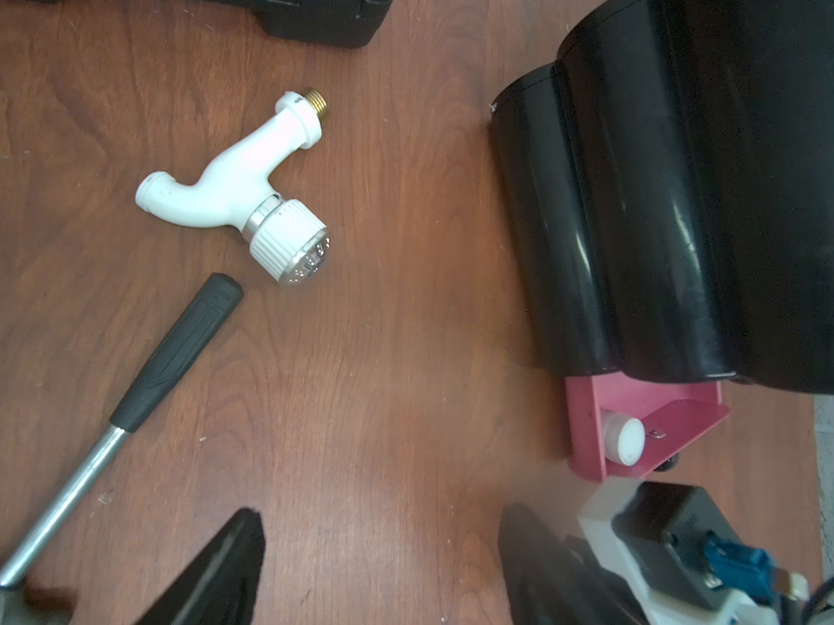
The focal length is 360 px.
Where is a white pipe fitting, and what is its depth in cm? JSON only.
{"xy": [232, 197], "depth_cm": 17.8}
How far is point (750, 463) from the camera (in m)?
0.423
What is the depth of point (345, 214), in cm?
22.8
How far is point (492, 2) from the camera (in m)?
0.299
